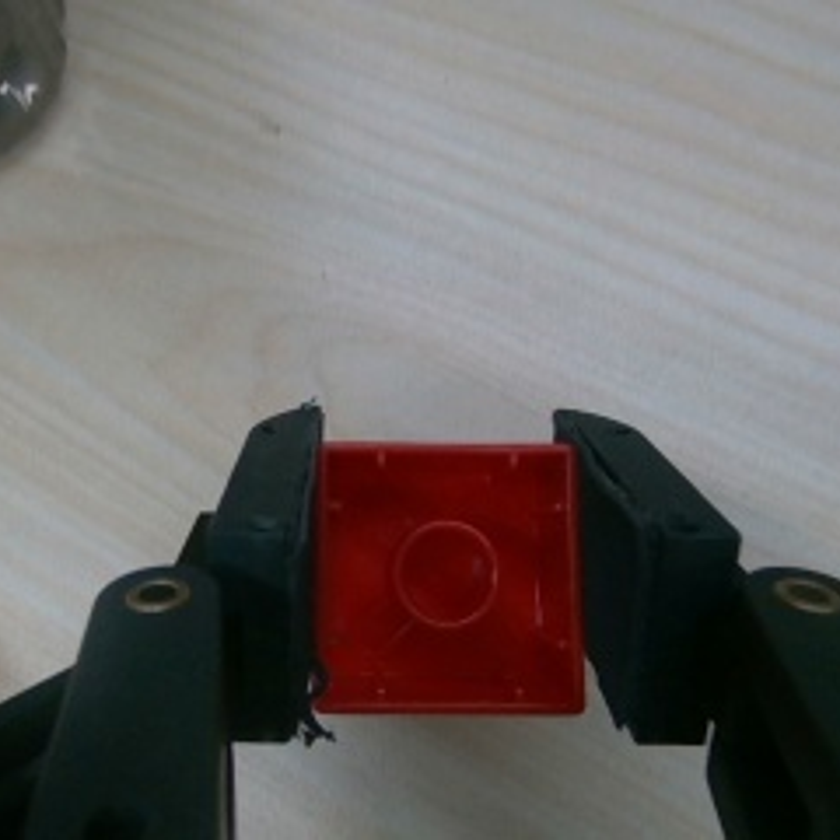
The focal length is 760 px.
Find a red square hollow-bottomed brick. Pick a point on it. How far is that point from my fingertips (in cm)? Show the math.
Where the fingertips would meet: pixel (433, 463), depth ≈ 11.2 cm
Red square hollow-bottomed brick: pixel (449, 568), depth ≈ 8.9 cm
Ahead = object depth − fingertip depth = 8.9 − 11.2 = -2.3 cm
Right of the fingertips ≈ 0.0 cm
Down from the fingertips ≈ 1.1 cm
Total distance = √(ahead² + right² + down²) = √((-2.3)² + 0.0² + 1.1²) = 2.5 cm
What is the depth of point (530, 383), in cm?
14.6
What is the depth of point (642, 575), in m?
0.074
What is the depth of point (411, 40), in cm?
17.0
